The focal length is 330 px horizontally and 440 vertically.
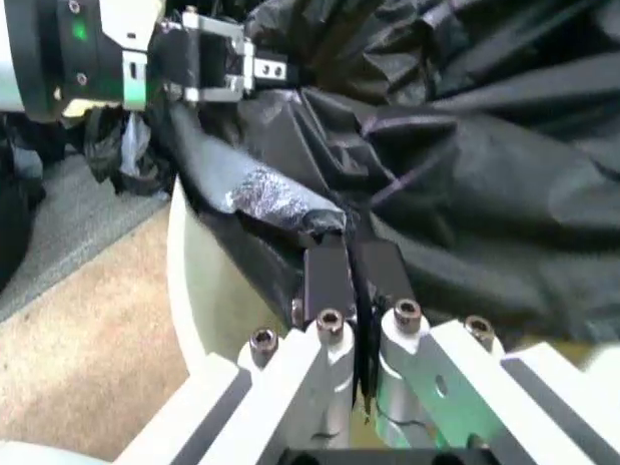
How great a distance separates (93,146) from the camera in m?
0.703

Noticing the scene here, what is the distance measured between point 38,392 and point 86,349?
0.084 metres

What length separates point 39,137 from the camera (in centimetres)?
78.1

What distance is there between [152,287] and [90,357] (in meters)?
0.137

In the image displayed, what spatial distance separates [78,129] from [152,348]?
0.449m

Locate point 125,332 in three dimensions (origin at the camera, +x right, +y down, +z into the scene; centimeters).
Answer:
(-34.7, 14.1, 60.4)

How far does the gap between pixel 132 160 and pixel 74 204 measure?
0.939ft

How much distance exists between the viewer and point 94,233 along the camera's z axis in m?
0.730

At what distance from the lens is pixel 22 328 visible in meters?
0.623

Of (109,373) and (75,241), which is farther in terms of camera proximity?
(75,241)

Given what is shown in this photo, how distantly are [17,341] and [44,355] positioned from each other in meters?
0.072

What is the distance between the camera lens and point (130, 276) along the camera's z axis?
0.668 m

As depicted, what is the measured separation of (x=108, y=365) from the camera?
0.573 meters

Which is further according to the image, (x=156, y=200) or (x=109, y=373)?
(x=156, y=200)

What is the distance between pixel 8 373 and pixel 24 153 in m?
0.396

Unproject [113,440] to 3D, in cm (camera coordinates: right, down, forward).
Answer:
(-31.3, 24.8, 50.9)

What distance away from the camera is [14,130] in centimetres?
73.8

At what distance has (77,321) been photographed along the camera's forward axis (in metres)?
0.622

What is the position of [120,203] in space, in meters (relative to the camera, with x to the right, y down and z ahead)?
(-0.453, -0.051, 0.767)

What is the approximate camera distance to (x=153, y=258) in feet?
2.245
